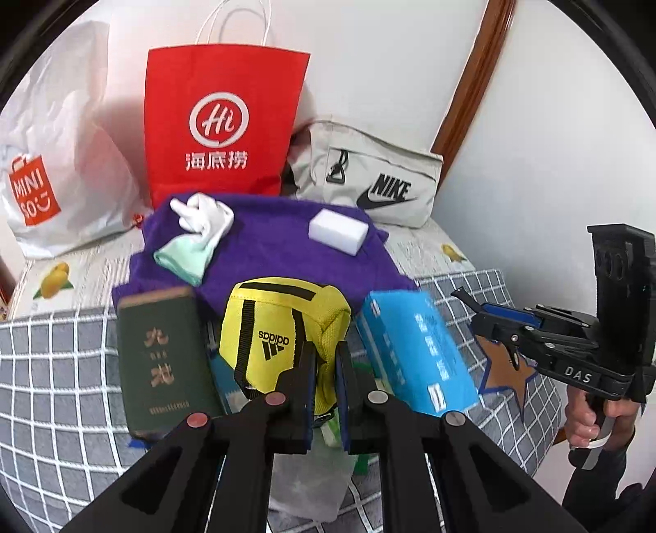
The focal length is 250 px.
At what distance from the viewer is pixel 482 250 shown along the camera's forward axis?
1.968ft

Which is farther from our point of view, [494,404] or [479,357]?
[479,357]

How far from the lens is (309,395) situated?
0.251 feet

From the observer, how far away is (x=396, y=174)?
0.436 m

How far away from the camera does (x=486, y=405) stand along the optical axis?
0.849 feet

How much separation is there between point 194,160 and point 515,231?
70.9 centimetres

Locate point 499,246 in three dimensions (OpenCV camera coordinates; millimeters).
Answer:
(470, -103, 548)

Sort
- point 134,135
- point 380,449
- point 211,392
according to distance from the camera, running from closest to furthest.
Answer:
1. point 380,449
2. point 211,392
3. point 134,135

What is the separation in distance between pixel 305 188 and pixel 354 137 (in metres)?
0.132

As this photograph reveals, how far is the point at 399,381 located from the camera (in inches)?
8.66

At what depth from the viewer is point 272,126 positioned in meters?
0.312

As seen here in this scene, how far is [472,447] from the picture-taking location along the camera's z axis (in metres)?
0.049

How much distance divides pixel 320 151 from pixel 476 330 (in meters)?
0.375

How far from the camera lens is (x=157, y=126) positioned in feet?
0.793

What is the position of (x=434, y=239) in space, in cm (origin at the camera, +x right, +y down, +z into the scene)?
(25.5, -10.4, 53.1)

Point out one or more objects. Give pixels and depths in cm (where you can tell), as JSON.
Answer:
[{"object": "wooden bedpost", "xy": [472, 82]}, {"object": "white Miniso bag", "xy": [49, 164]}, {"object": "dark green tin", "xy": [158, 361], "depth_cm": 15.3}, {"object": "grey checked blanket", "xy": [53, 369]}, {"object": "red paper bag", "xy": [224, 119], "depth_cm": 27.6}, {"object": "beige Nike bag", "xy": [369, 181], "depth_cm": 41.9}]

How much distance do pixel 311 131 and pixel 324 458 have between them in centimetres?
46.5

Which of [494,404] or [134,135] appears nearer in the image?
[494,404]
